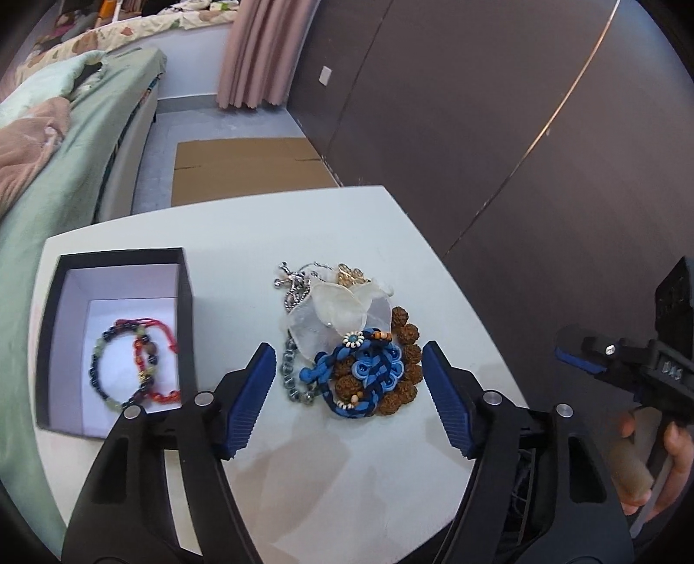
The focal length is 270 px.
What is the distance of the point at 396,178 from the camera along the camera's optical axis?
2.712 ft

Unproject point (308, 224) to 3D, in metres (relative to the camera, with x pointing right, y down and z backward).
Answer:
(-0.041, -0.057, -0.275)

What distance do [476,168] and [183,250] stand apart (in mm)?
662

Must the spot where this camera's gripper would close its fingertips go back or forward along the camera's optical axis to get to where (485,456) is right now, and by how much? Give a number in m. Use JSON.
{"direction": "back", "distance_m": 0.082}

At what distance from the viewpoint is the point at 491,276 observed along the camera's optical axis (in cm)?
60.6

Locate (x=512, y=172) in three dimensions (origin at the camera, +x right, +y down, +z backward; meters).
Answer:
(0.383, -0.246, -0.498)

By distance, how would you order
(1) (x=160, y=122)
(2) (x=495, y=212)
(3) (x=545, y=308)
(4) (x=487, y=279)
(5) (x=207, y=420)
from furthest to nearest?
1. (1) (x=160, y=122)
2. (4) (x=487, y=279)
3. (2) (x=495, y=212)
4. (3) (x=545, y=308)
5. (5) (x=207, y=420)

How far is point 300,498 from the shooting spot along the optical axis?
13.2 centimetres

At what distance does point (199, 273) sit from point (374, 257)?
0.567 ft

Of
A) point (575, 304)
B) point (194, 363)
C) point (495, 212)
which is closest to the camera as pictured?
point (194, 363)

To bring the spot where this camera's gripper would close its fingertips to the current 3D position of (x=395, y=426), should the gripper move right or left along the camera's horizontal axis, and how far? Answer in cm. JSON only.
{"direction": "right", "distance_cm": 3.8}

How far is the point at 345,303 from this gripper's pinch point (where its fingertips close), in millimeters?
71

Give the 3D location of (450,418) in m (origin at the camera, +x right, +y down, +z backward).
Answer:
(0.035, 0.047, -0.077)

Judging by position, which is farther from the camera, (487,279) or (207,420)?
(487,279)

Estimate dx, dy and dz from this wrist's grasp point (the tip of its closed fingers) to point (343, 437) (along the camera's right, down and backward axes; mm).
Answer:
(-3, 79, -38)

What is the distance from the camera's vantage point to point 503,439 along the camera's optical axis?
52mm

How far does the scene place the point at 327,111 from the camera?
1.08 metres

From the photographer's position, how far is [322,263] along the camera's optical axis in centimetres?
25.1

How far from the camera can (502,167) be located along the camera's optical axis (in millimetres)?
517

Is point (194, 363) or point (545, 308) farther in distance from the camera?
point (545, 308)

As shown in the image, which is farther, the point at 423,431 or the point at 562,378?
the point at 562,378

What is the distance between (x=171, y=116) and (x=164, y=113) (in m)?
0.08

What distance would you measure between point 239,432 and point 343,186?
111.3 centimetres

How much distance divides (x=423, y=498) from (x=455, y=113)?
0.79 meters

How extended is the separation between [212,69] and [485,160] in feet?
4.99

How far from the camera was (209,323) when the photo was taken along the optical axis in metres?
0.18

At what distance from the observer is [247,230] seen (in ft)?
0.80
